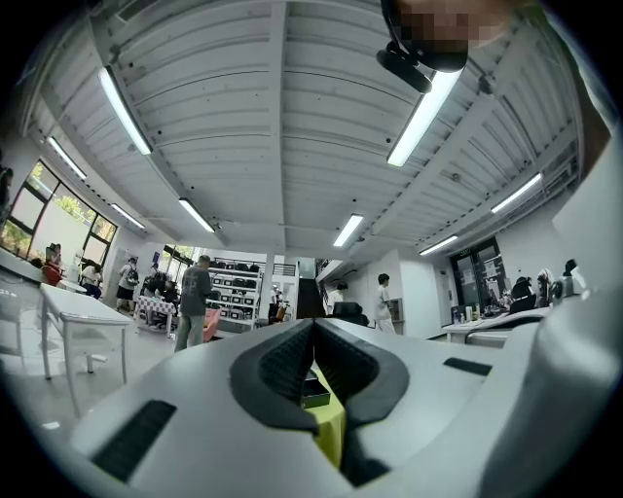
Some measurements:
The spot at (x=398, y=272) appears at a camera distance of 143.4 inches.
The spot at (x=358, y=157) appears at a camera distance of 63.6 inches.
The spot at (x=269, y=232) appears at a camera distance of 139.5 inches.
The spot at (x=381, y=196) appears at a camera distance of 87.6 inches.
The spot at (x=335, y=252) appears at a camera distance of 175.8 inches.
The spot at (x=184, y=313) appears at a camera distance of 57.4 inches.
